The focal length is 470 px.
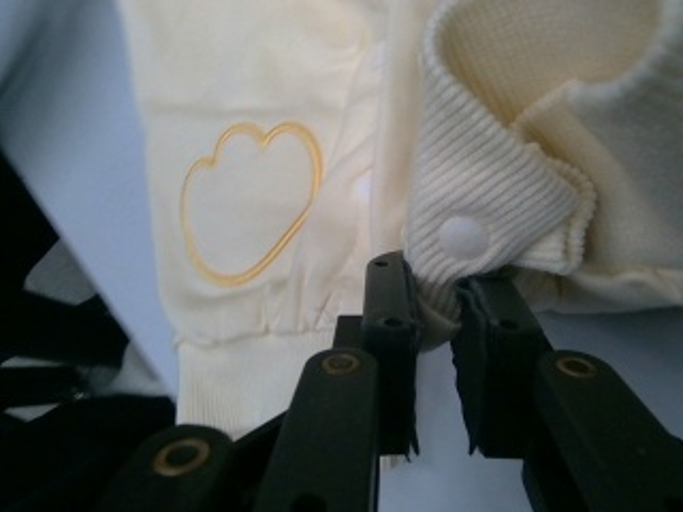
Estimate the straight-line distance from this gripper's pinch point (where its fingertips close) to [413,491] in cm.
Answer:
6.3

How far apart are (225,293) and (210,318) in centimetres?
1.2

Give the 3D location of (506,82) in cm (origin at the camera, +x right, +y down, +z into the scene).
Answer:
(3.3, -3.5, 8.9)

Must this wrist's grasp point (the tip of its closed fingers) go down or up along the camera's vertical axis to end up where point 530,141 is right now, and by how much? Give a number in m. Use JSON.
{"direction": "up", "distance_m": 0.029}

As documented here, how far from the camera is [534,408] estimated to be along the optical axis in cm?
6.9

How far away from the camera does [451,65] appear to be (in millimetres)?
89

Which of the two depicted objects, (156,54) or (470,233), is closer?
(470,233)

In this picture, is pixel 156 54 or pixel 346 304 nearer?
pixel 346 304

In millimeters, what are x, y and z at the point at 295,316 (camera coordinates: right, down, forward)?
(-16, 22, 169)

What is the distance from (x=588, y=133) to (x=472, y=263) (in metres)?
0.032

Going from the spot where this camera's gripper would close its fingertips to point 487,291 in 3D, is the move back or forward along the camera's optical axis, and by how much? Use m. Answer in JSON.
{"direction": "back", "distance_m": 0.026}

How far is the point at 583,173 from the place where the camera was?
0.283 ft

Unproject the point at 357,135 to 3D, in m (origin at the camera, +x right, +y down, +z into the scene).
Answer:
(0.006, -0.041, 0.157)

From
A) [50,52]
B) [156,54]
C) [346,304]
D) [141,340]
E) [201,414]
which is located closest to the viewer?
[346,304]

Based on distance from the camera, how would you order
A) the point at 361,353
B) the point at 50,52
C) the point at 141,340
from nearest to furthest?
the point at 361,353 < the point at 141,340 < the point at 50,52

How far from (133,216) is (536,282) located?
196mm

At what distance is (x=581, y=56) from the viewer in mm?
80

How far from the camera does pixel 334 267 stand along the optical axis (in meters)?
0.161

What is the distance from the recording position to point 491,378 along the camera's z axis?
0.071 m

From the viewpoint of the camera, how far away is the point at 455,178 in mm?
89

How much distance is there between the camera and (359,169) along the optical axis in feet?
0.502

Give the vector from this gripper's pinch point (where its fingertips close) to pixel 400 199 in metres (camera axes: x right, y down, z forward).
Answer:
(-0.003, -0.022, 0.015)

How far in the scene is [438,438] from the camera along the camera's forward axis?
0.128 metres

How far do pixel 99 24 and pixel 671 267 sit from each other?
315mm

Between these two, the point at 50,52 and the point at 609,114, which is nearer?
the point at 609,114

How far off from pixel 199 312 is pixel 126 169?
94 mm
